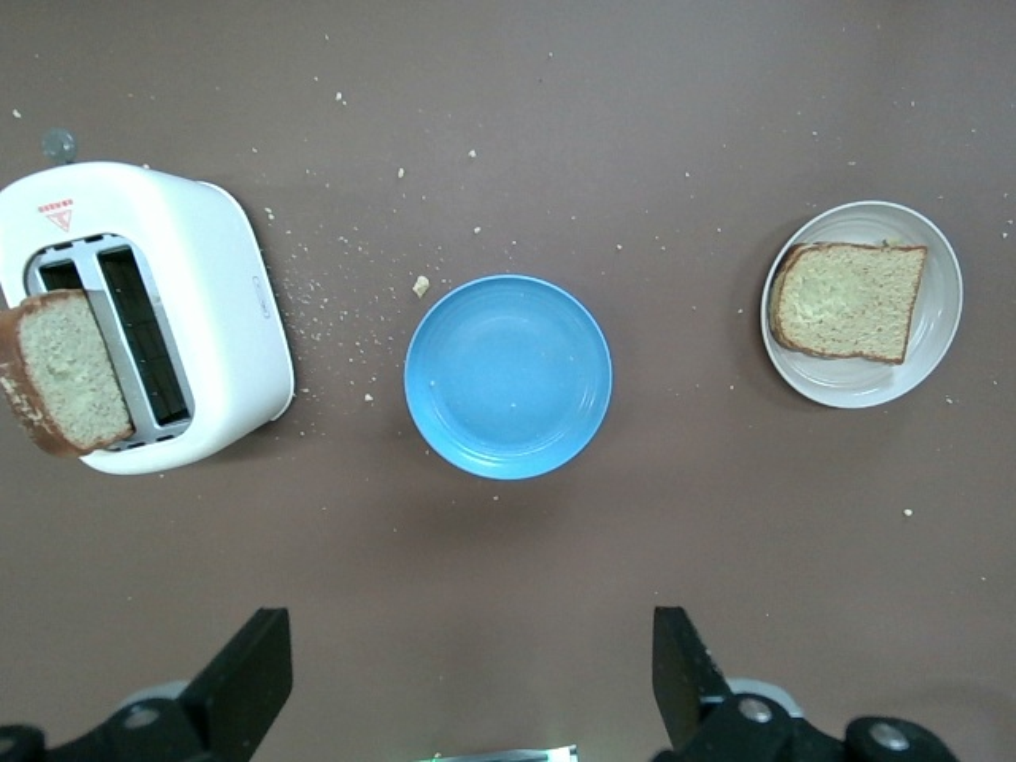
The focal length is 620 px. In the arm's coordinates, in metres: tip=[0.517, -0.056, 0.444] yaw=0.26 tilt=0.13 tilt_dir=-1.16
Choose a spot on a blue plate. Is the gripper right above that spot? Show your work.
Blue plate: at (510, 377)
Going straight down, the gripper lands at: (494, 355)
Gap right in the picture ≈ 0.015 m
Gap up in the picture ≈ -0.022 m
Picture right, in the arm's axes = (cos(yaw), sin(yaw)) = (cos(0.26), sin(0.26)) = (0.966, 0.257)
Picture up, in the arm's axes = (-sin(yaw), cos(yaw)) = (-0.257, 0.966)
Move = gap right × picture right + gap up × picture up = 0.015 × (0.966, 0.257) + (-0.022) × (-0.257, 0.966) = (0.020, -0.017) m
New position = tip + move = (0.517, -0.056) + (0.020, -0.017) = (0.537, -0.073) m
Distance to move = √(0.020² + (-0.017)²) = 0.026 m
Lined up (within 0.02 m)? 0.026 ≥ 0.02, so no
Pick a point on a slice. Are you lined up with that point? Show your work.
Slice: at (57, 380)
Going straight down, the gripper lands at: (494, 355)
Gap right in the picture ≈ -0.273 m
Gap up in the picture ≈ 0.023 m (measured in the arm's xy plane; from this camera angle, the point appears below the landing spot)
Picture right, in the arm's axes = (cos(yaw), sin(yaw)) = (cos(0.26), sin(0.26)) = (0.966, 0.257)
Picture up, in the arm's axes = (-sin(yaw), cos(yaw)) = (-0.257, 0.966)
Move = gap right × picture right + gap up × picture up = -0.273 × (0.966, 0.257) + 0.023 × (-0.257, 0.966) = (-0.270, -0.048) m
New position = tip + move = (0.517, -0.056) + (-0.270, -0.048) = (0.247, -0.104) m
Distance to move = √((-0.270)² + (-0.048)²) = 0.274 m
Lined up (within 0.02 m)? 0.274 ≥ 0.02, so no
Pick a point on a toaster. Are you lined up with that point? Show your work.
Toaster: at (161, 250)
Going straight down, the gripper lands at: (494, 355)
Gap right in the picture ≈ -0.226 m
Gap up in the picture ≈ 0.104 m
Picture right, in the arm's axes = (cos(yaw), sin(yaw)) = (cos(0.26), sin(0.26)) = (0.966, 0.257)
Picture up, in the arm's axes = (-sin(yaw), cos(yaw)) = (-0.257, 0.966)
Move = gap right × picture right + gap up × picture up = -0.226 × (0.966, 0.257) + 0.104 × (-0.257, 0.966) = (-0.245, 0.042) m
New position = tip + move = (0.517, -0.056) + (-0.245, 0.042) = (0.272, -0.014) m
Distance to move = √((-0.245)² + 0.042²) = 0.249 m
Lined up (within 0.02 m)? 0.249 ≥ 0.02, so no
